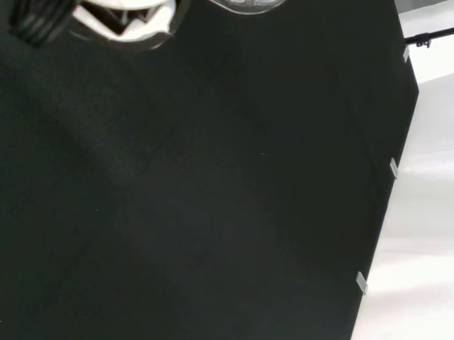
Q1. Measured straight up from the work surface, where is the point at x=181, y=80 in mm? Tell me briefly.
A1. It's 0 millimetres up.

